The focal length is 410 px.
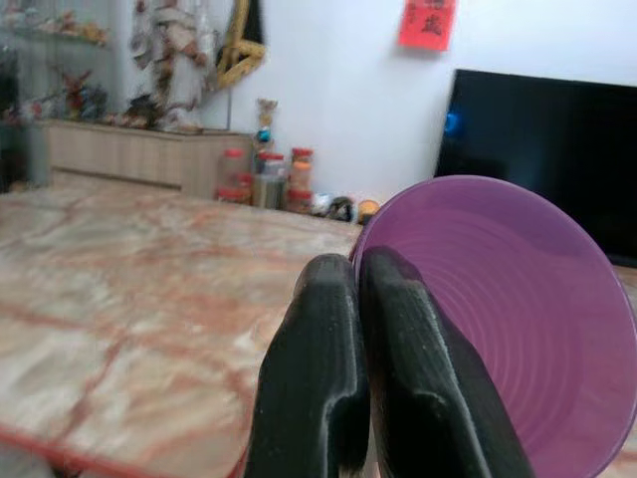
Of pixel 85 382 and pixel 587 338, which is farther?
pixel 85 382

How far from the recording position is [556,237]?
116mm

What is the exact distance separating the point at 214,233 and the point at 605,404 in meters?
0.848

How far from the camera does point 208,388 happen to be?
393 mm

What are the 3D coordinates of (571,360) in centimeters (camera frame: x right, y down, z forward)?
(6.9, 3.3, 11.1)

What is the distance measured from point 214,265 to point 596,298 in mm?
652

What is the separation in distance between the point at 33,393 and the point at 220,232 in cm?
56.5

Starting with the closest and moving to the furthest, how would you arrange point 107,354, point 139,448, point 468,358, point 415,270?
point 468,358
point 415,270
point 139,448
point 107,354

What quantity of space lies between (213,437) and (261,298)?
272mm

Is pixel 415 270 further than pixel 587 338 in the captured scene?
No

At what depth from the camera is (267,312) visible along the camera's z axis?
0.558 m

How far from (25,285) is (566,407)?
0.639 m

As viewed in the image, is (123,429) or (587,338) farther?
(123,429)

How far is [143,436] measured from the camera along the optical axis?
1.076 feet

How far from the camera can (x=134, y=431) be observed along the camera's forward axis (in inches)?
13.08

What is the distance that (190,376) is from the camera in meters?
0.407

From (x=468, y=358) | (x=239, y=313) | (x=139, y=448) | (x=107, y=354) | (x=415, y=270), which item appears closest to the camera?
(x=468, y=358)

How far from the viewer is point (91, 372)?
0.393 metres

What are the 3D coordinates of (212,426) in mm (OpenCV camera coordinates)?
(-93, 160, 348)

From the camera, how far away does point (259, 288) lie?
63.2 centimetres

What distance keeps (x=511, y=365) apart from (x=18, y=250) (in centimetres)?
77.5

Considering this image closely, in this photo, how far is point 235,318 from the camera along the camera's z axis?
531mm

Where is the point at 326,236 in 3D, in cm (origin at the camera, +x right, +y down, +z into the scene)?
(1.4, -0.9, 98.8)
